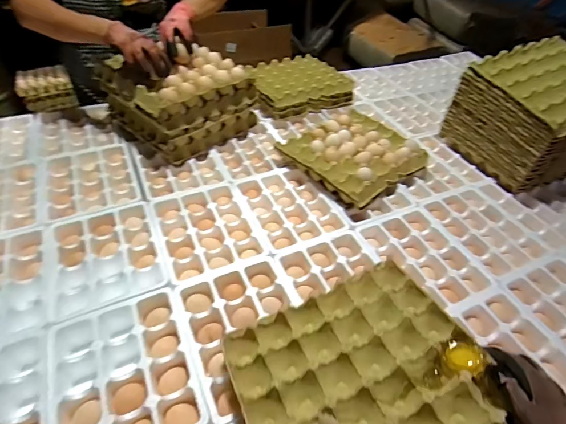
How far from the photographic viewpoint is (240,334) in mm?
520

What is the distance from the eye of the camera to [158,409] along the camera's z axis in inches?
19.76

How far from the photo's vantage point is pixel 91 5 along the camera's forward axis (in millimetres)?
980

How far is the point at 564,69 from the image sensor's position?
2.699ft

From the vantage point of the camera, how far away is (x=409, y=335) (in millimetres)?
480

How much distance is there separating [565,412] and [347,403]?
8.87 inches

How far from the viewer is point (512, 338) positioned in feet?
1.911

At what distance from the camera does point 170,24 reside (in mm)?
878

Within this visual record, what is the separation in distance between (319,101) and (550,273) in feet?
2.534

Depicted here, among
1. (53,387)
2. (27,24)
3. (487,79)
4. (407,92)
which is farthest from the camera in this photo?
(407,92)

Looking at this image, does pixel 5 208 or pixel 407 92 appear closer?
pixel 5 208

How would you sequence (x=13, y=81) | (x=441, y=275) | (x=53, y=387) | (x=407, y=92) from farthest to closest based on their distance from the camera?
(x=13, y=81) → (x=407, y=92) → (x=441, y=275) → (x=53, y=387)

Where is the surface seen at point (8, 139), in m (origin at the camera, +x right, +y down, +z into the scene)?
(-0.702, -0.186, 0.971)

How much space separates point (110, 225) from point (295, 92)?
62.1 centimetres

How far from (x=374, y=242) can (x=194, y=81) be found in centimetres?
56.3

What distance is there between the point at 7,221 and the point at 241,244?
465 millimetres

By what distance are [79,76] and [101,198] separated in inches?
22.10

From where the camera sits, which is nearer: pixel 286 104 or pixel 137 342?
pixel 137 342

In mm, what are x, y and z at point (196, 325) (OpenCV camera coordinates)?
(-143, 190, 608)

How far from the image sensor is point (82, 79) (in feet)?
3.772

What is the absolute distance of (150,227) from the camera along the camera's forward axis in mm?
749

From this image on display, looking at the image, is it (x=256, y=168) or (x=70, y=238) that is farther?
(x=256, y=168)

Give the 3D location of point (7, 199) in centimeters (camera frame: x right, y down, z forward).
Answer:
(-57.9, -2.7, 79.8)
